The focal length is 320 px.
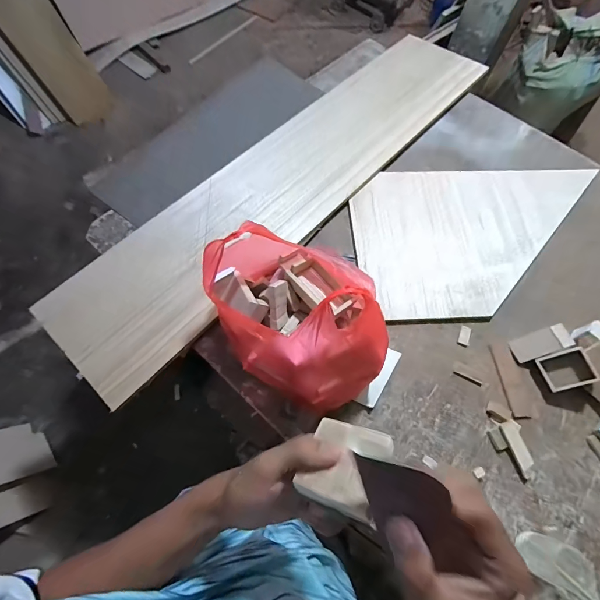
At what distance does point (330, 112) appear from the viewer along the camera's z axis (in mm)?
1011

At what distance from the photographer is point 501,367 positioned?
28.37 inches

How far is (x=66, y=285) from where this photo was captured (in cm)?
73.9

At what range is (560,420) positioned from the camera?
2.205 feet

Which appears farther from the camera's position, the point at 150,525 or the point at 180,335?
the point at 180,335

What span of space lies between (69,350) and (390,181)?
34.85 inches

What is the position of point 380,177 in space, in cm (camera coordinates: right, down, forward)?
(22.4, -33.9, 90.1)

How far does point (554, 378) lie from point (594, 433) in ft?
0.40

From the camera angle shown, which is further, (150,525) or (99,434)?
(99,434)

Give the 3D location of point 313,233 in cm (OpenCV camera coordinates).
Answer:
(3.5, -16.9, 82.1)

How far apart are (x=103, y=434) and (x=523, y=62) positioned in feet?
7.89

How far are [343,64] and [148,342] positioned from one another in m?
1.10

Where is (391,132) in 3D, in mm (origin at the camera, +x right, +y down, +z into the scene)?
(282, -518, 1003)

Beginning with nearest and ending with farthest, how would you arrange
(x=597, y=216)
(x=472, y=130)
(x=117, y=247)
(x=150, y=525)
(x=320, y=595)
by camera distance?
(x=150, y=525)
(x=320, y=595)
(x=117, y=247)
(x=597, y=216)
(x=472, y=130)

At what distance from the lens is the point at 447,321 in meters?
0.75

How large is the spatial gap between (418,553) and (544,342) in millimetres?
687

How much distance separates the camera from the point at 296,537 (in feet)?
1.47

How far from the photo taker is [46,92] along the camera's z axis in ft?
5.62

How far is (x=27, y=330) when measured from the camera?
1585 millimetres

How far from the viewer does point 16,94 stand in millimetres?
1663

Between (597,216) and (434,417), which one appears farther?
(597,216)

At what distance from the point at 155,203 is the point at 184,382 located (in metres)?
0.80

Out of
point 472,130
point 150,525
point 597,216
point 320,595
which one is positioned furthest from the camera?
point 472,130
